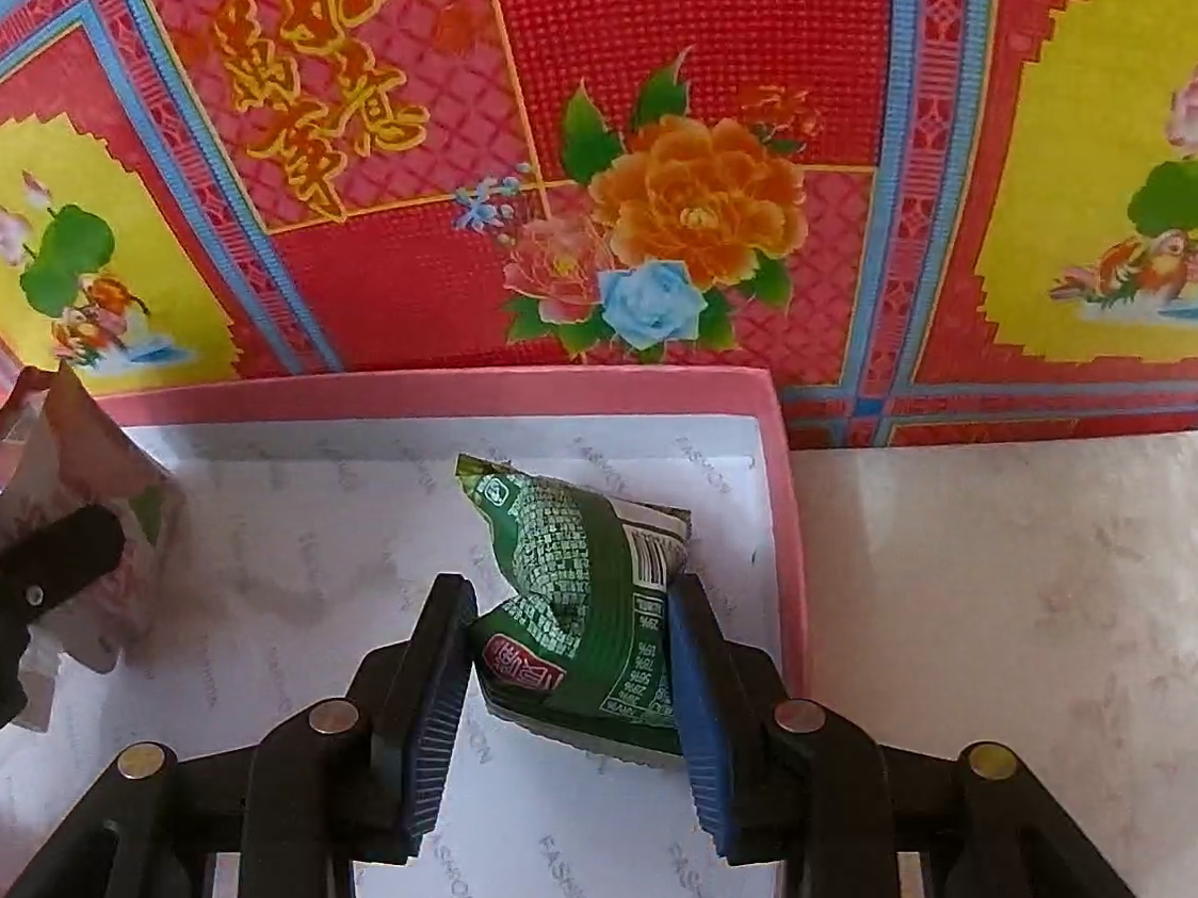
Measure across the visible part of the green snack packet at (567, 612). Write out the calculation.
Actual size ~ 4.6 cm
Endpoints: (562, 728), (573, 485)
Size in the image = sqrt((573 - 562)**2 + (728 - 485)**2) = 243 px
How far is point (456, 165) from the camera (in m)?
0.117
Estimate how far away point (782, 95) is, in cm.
9.8
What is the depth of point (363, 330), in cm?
15.6
